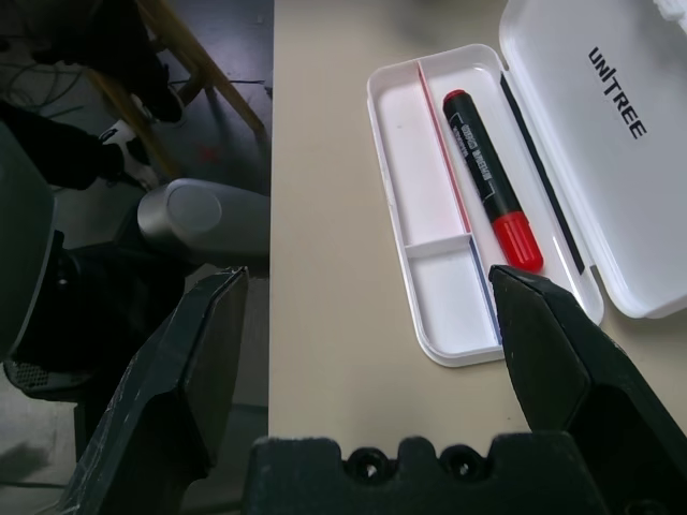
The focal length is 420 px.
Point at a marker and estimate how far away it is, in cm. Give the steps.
Position in the image: (491, 193)
Opposite edges: (478, 189), (506, 177)
Size in the image = √((506 − 478)² + (189 − 177)²) = 30 px
True size ≈ 1.6 cm
Depth = focal length × true size / size in the image = 420 × 1.6 / 30 = 22.4 cm
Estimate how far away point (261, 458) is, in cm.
6.1
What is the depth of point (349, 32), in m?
0.327
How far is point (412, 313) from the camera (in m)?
0.217
